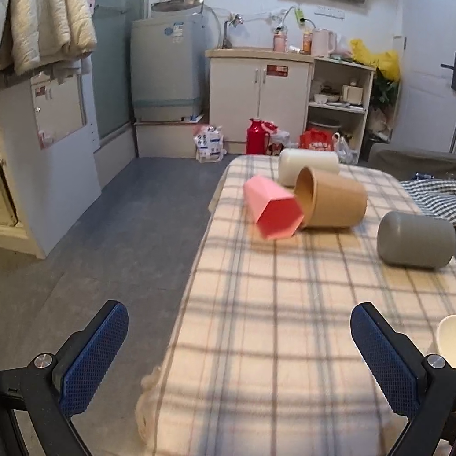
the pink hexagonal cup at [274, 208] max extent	0.102 m
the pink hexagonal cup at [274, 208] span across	0.061 m
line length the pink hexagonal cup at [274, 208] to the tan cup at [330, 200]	0.077 m
